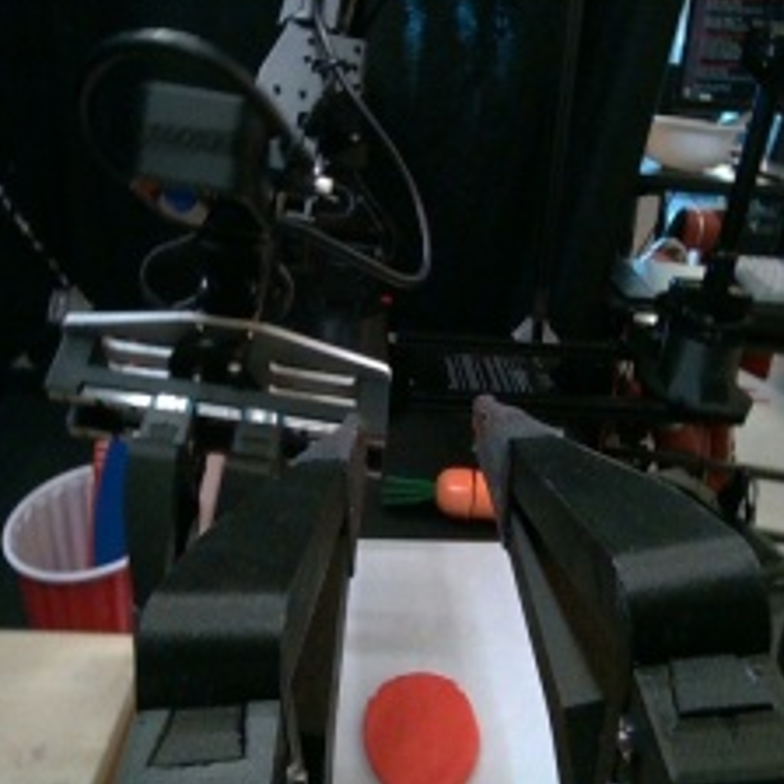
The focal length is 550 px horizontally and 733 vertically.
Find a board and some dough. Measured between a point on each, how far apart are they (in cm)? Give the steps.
Board: at (428, 610), depth ≈ 40.8 cm
Dough: at (418, 736), depth ≈ 32.3 cm
Offset in the image plane ≈ 2.7 cm
Depth offset = 40.8 - 32.3 = 8.5 cm
Straight-line distance = √(offset in the image plane² + depth offset²) = √(2.7² + 8.5²) = 8.9 cm
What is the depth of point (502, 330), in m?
0.810
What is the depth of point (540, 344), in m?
0.762
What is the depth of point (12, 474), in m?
0.538
